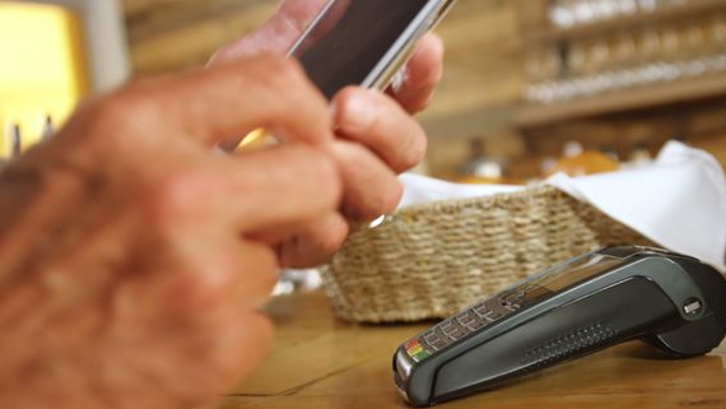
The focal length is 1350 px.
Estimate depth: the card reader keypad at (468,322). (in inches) 25.8 inches.
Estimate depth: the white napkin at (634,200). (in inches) 33.7 inches.
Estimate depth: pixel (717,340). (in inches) 25.5 inches.
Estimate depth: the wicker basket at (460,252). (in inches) 33.7 inches.
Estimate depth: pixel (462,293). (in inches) 33.7 inches.
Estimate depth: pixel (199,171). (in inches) 17.8 inches.
